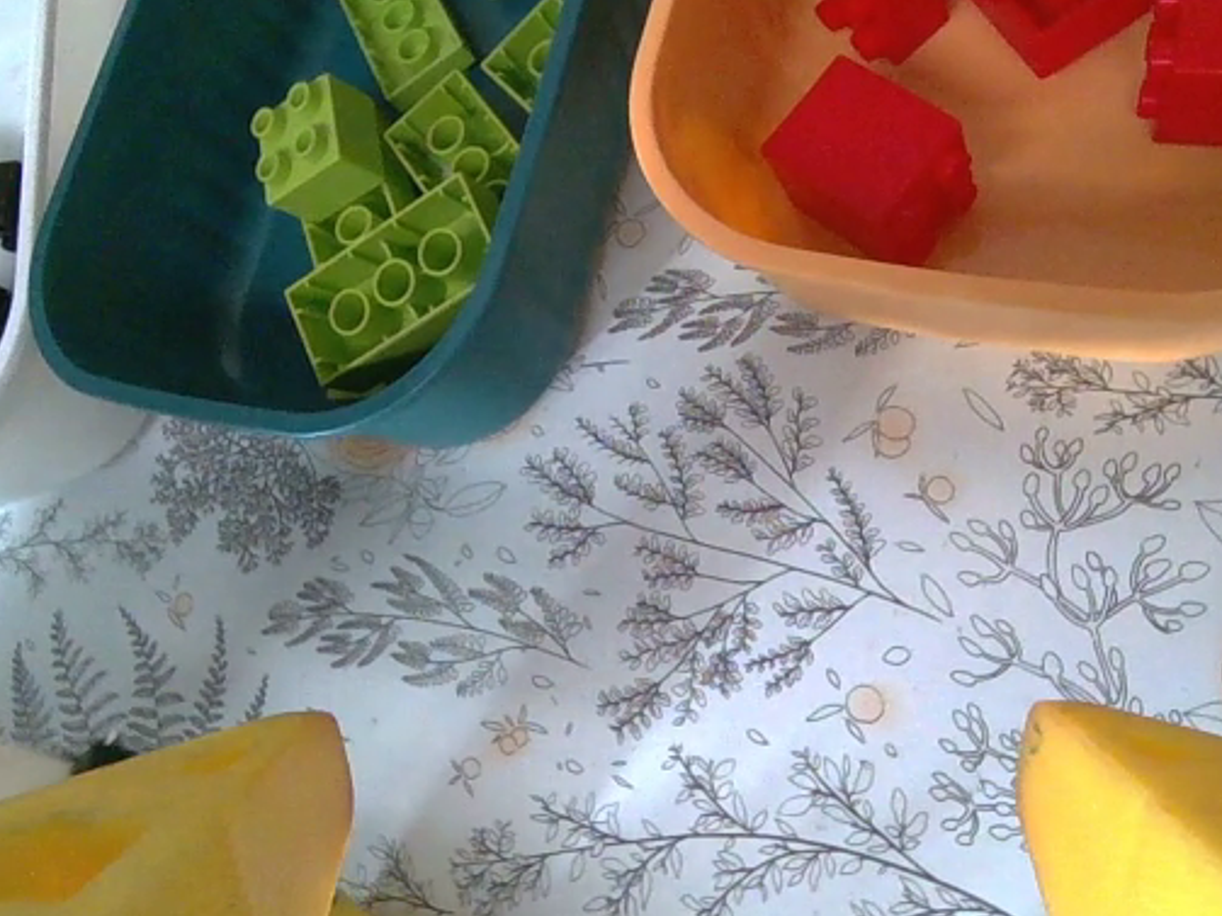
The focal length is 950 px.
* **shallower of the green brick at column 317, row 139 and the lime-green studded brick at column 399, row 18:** green brick
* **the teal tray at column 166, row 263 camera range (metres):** 0.309
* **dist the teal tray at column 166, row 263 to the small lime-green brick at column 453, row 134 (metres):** 0.106
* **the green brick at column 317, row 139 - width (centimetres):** 4.0
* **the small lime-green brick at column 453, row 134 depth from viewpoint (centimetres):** 29.4
